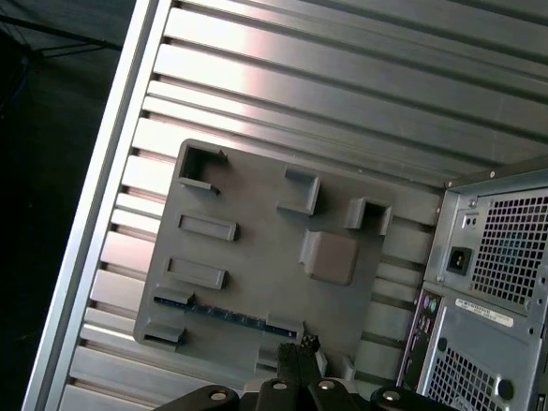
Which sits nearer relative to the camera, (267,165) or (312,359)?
(312,359)

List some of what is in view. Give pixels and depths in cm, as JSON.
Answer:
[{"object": "ram", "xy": [229, 314], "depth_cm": 35.0}]

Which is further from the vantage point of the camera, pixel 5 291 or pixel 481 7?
pixel 5 291

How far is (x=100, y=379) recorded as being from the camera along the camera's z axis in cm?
36.2

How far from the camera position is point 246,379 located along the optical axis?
14.09 inches

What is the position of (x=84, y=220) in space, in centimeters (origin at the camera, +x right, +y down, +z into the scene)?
(-19.1, 1.5, 37.1)

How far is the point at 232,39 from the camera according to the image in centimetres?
38.2

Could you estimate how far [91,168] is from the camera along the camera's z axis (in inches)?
14.73

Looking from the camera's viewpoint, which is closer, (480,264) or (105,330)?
(480,264)

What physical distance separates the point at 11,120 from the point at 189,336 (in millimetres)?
1232

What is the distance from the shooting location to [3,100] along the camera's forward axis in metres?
1.173

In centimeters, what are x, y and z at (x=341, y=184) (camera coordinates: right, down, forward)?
(6.6, -2.0, 36.8)

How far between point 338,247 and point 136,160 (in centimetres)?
24.4

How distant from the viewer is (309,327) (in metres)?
0.358

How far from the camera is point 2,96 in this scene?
1.173 meters

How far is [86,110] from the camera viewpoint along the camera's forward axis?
121.9 cm

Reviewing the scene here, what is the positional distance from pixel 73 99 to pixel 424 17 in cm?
118.2

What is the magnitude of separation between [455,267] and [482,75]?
7.89 inches
